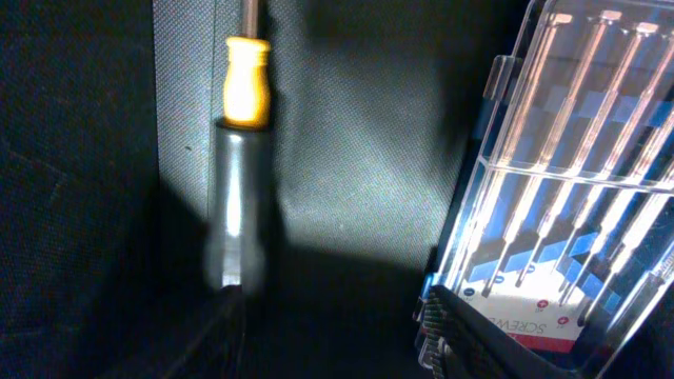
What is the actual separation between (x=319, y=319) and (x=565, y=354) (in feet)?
0.360

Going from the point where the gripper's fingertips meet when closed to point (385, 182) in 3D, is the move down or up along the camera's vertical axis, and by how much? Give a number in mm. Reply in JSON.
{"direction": "up", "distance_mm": 37}

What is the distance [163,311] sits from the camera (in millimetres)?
131

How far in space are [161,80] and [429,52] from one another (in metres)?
0.084

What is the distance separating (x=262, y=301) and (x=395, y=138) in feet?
0.275

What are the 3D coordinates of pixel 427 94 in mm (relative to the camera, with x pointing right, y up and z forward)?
(29, 30, 107)

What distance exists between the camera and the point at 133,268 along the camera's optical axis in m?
0.116

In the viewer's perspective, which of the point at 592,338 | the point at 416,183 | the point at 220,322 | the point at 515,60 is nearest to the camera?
the point at 220,322

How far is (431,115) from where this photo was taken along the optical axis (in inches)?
4.33

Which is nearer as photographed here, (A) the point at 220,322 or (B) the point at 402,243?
(A) the point at 220,322

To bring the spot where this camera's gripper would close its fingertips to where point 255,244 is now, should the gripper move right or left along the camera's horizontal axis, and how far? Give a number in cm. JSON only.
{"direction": "left", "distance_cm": 2.8}

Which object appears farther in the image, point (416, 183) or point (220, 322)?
point (416, 183)

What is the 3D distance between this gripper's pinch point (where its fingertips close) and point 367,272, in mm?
45

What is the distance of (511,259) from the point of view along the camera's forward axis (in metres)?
0.129

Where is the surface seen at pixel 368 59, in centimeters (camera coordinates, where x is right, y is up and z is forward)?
(1.0, 3.9, 10.4)

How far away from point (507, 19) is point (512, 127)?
0.032 m

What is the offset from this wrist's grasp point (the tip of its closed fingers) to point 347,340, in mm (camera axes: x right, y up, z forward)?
(6, -30, 51)

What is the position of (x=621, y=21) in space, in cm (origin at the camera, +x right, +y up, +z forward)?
(7.8, 4.5, 9.2)

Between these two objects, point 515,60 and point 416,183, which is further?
point 416,183

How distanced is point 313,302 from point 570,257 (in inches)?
4.02

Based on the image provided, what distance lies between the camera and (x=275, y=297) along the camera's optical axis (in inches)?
5.75

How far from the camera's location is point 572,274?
13.1cm

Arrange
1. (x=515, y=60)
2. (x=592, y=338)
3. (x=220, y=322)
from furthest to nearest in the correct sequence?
(x=592, y=338) > (x=515, y=60) > (x=220, y=322)

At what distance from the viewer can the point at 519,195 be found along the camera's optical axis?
0.382 ft

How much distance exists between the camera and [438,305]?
0.286 feet

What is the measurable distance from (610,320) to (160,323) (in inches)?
6.91

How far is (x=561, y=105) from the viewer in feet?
0.336
